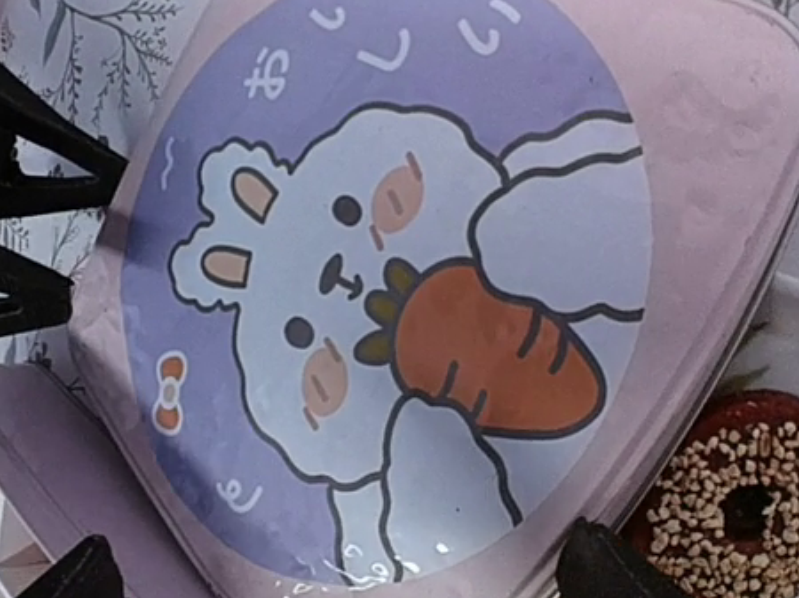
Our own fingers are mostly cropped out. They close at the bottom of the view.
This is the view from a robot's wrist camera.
**Break down the path from the hand to the chocolate sprinkled cookie at pixel (753,497) into its three gripper-frame parts.**
right 7.3 cm / up 1.2 cm / back 0.4 cm

**Along the tool's pointing axis, how far past the tip is the lid at pixel (476,190)?**
5.5 cm

**Gripper needs to face the lid at pixel (476,190). What's the shift across and up/down?**
right 2.8 cm / up 4.8 cm

